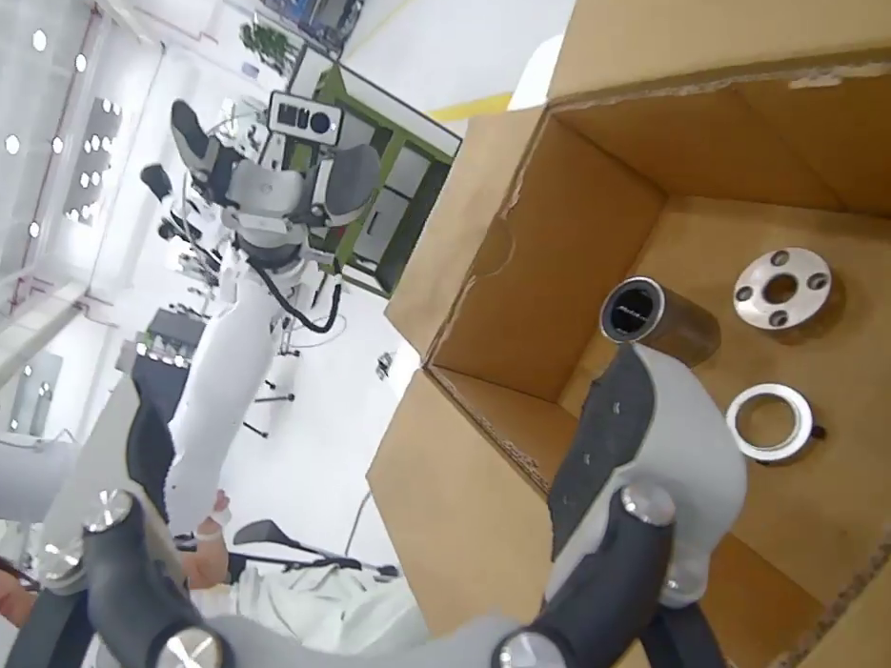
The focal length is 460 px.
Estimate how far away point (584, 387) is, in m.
0.430
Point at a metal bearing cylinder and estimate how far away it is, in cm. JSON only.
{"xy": [782, 288], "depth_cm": 29.7}
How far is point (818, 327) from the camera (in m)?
0.272
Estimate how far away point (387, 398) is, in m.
2.164
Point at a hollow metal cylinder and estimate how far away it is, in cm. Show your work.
Location: (643, 313)
Endpoints: (605, 301), (719, 338)
Span in pixels = √((719 - 605)² + (338 - 301)²) = 120 px
Actual span ≈ 8.8 cm
Distance = focal length × actual span / span in pixels = 460 × 8.8 / 120 = 33.7 cm
